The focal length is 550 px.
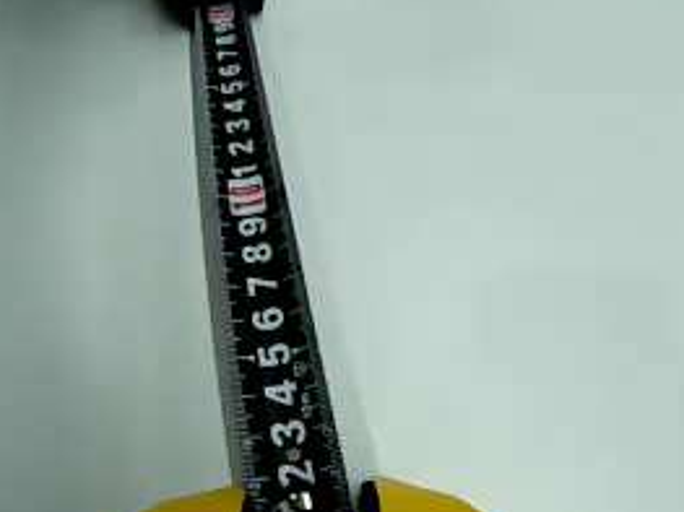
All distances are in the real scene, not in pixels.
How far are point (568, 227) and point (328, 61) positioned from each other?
11.0cm

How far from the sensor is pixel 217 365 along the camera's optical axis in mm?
146

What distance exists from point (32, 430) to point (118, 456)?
29 mm

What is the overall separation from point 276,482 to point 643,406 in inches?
4.06

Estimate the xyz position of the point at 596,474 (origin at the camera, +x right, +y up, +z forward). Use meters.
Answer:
(0.069, -0.060, 0.129)

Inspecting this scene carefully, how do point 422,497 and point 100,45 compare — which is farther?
point 100,45

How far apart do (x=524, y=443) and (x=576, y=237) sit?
68mm

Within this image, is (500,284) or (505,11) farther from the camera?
(505,11)

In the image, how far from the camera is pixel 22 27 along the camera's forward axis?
0.235m

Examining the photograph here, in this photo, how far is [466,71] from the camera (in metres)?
0.203

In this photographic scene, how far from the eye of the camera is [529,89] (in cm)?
19.8

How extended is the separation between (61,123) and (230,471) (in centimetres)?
15.1

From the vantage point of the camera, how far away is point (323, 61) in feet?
0.676

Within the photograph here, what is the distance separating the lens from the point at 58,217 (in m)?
0.172

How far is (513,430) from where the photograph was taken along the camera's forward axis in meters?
0.136

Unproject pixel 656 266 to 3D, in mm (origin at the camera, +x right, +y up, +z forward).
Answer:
(103, -5, 159)

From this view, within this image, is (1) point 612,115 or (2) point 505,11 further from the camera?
(2) point 505,11

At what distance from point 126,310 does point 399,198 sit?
91 millimetres

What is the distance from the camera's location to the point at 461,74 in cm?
20.2

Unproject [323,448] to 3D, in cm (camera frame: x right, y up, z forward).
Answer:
(-0.4, -4.4, 12.1)

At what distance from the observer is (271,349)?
13.5 cm

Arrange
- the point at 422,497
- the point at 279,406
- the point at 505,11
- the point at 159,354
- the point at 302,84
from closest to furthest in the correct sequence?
1. the point at 422,497
2. the point at 279,406
3. the point at 159,354
4. the point at 302,84
5. the point at 505,11

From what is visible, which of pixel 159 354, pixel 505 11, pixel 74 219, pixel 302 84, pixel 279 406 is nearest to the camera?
pixel 279 406
